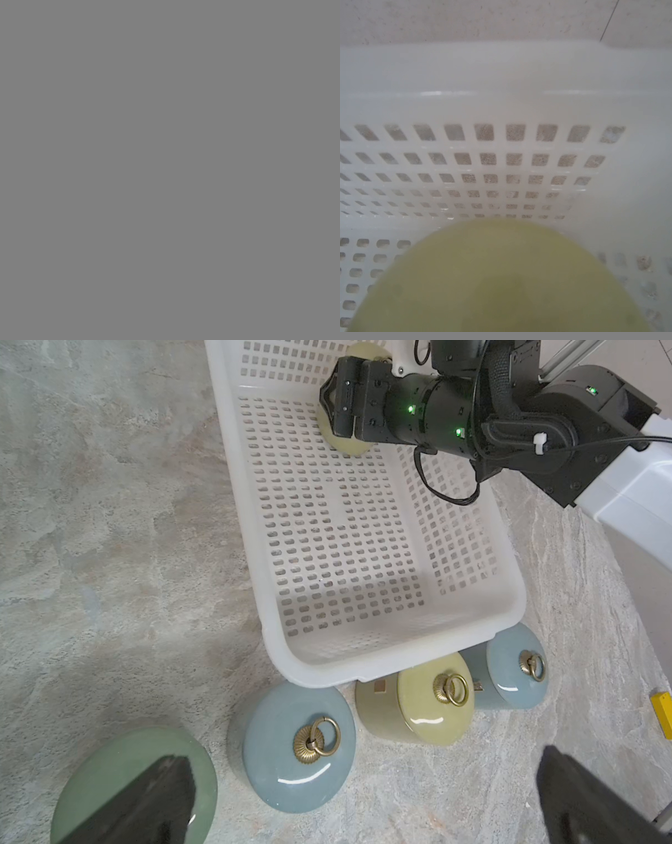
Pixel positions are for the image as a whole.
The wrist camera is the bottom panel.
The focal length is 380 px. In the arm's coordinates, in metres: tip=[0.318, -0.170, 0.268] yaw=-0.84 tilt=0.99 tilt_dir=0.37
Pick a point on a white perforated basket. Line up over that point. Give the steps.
White perforated basket: at (226, 433)
Where the gripper would land: (219, 745)
Gap right in the picture ≈ -0.041 m
Gap up in the picture ≈ 0.199 m
Picture right, in the arm's axes = (cos(yaw), sin(yaw)) = (cos(-0.84), sin(-0.84)) = (0.667, -0.745)
Picture up, in the arm's axes = (-sin(yaw), cos(yaw)) = (0.745, 0.667)
Move = gap right × picture right + gap up × picture up = -0.041 × (0.667, -0.745) + 0.199 × (0.745, 0.667) = (0.121, 0.163) m
New position = tip + move = (0.318, -0.170) + (0.121, 0.163) = (0.439, -0.007) m
Distance to move = √(0.121² + 0.163²) = 0.203 m
Lined up to begin with (within 0.02 m)? 0.203 ≥ 0.02, so no
